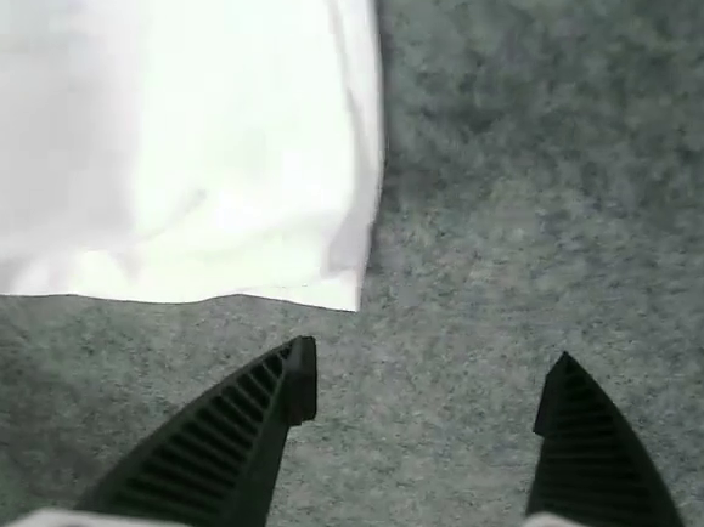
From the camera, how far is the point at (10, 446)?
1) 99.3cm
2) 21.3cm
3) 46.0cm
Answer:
2) 21.3cm
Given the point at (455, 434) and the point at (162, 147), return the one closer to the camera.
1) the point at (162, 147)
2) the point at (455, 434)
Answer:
1) the point at (162, 147)
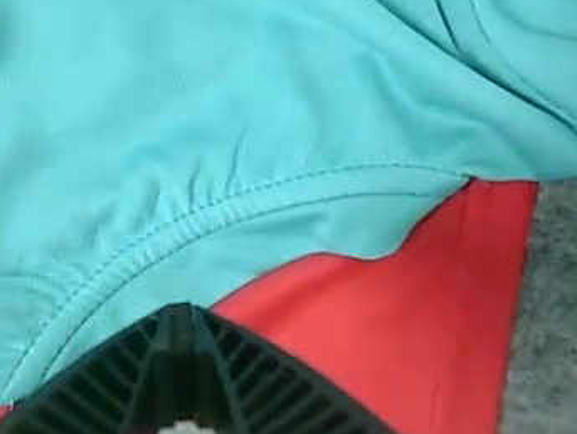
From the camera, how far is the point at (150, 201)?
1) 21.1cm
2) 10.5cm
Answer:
1) 21.1cm
